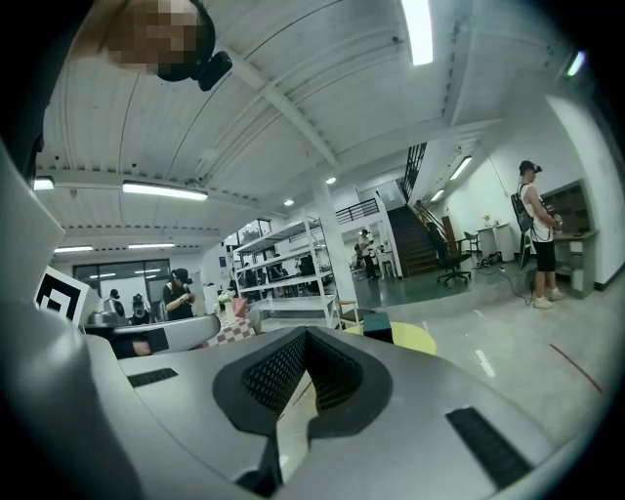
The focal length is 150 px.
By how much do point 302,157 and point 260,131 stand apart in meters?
0.79

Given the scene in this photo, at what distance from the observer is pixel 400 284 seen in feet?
9.23

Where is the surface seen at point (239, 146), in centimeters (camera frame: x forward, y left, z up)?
(146.6, 88.0, 128.8)

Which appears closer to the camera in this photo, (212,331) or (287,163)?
(212,331)

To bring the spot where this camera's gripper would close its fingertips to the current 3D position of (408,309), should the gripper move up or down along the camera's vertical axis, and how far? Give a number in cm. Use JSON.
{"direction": "down", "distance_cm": 77.1}

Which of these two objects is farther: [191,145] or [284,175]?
[284,175]

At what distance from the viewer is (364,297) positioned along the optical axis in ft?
8.90

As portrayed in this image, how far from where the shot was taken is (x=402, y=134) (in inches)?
62.86

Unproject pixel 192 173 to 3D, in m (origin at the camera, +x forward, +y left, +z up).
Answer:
(1.576, 1.663, 1.103)

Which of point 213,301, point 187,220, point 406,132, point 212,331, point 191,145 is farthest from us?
point 213,301

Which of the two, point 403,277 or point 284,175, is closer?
point 284,175

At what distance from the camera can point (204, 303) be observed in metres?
4.14

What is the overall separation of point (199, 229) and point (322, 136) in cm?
363.7

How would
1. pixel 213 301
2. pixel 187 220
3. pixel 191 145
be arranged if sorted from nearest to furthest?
pixel 191 145 → pixel 187 220 → pixel 213 301

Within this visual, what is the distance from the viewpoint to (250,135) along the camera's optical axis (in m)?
1.35

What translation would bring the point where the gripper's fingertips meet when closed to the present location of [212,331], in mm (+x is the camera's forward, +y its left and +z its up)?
(13, 92, -27)

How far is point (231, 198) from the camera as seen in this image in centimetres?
237.6

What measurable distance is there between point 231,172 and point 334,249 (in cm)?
196.1

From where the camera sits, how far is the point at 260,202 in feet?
9.51

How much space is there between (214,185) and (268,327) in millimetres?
2717

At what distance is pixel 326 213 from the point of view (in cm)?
227.8

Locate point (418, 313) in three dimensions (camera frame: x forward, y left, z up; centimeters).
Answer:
(175.5, -154.4, -89.7)

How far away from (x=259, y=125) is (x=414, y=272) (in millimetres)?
4136

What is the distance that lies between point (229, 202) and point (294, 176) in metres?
1.24

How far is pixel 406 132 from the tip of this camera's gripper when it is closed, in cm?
270.7

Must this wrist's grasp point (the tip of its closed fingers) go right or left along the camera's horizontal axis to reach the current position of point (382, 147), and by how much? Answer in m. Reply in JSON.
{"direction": "right", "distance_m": 1.053}

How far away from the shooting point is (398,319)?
6.150 feet
